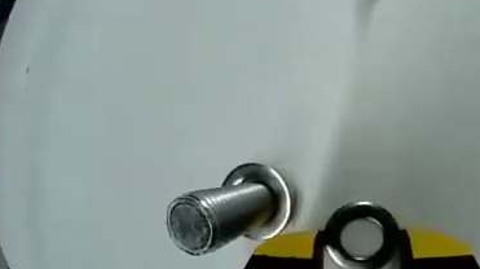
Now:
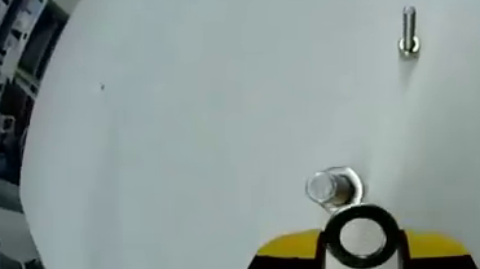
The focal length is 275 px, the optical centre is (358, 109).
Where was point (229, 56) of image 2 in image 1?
[138, 6]
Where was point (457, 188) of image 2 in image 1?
[446, 184]
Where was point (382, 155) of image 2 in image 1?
[326, 134]
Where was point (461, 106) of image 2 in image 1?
[450, 56]
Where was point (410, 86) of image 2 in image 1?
[371, 24]
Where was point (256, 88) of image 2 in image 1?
[161, 43]
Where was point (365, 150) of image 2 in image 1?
[300, 126]
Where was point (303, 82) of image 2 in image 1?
[216, 27]
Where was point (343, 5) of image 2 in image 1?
out of view
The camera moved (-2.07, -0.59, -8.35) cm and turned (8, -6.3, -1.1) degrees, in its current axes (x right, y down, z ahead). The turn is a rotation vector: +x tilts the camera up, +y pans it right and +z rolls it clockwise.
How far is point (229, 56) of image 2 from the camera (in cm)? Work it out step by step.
Same point in image 1: (138, 6)
Lens distortion: too large to triangulate
Depth by eye ≈ 27.6 cm
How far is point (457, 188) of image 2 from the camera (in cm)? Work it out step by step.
Same point in image 1: (446, 184)
Lens distortion: too large to triangulate
Depth by eye ≈ 20.4 cm
